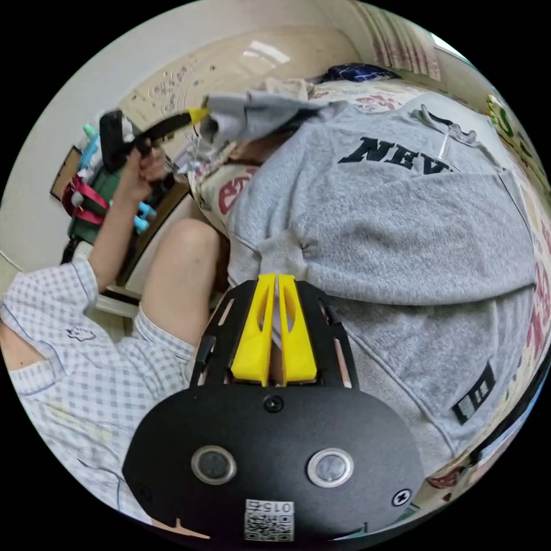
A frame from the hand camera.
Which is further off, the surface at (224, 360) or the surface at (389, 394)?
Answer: surface at (389, 394)
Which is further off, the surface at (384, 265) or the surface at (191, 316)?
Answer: surface at (191, 316)
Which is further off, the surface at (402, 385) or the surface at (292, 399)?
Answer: surface at (402, 385)
